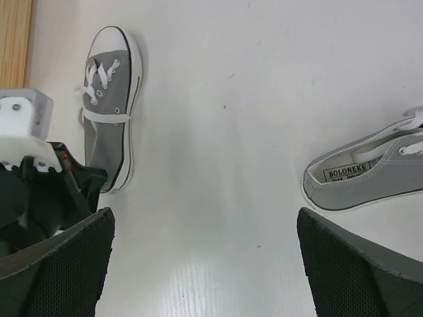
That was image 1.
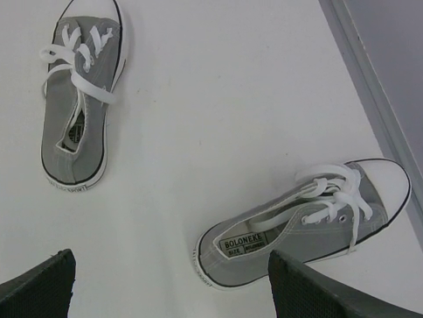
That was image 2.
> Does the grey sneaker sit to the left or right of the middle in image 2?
right
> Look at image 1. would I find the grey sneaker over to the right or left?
left
